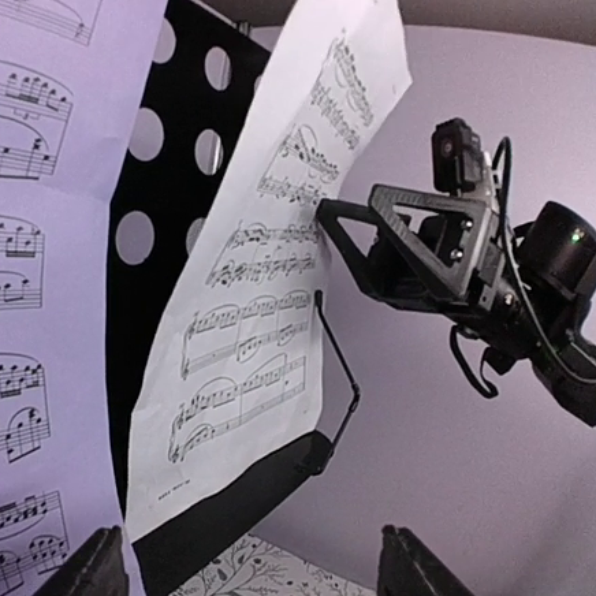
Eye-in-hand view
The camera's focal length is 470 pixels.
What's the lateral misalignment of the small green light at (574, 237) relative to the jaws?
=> Right: 23.9 cm
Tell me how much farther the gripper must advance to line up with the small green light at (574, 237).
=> About 22.2 cm
